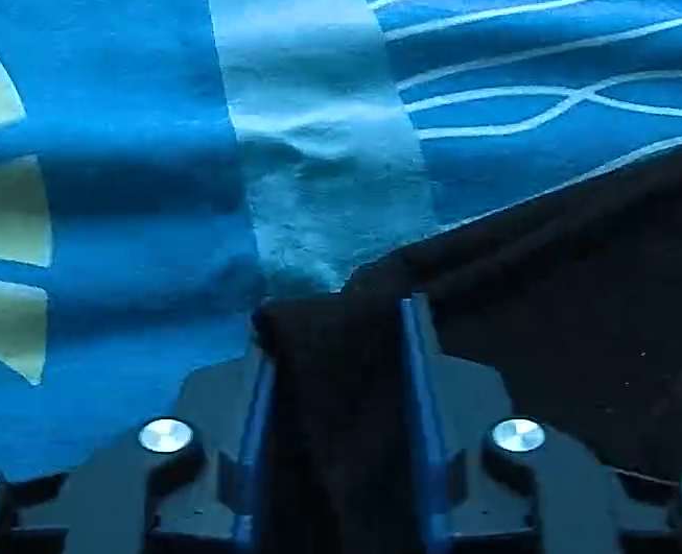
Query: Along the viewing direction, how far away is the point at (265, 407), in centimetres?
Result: 9.6
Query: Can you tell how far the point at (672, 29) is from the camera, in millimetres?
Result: 168
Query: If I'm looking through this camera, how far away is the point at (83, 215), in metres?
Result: 0.128
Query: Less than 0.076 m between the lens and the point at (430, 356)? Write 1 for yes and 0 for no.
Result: 0
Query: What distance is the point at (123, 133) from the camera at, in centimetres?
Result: 13.5
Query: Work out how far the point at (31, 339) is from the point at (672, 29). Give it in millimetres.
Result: 192
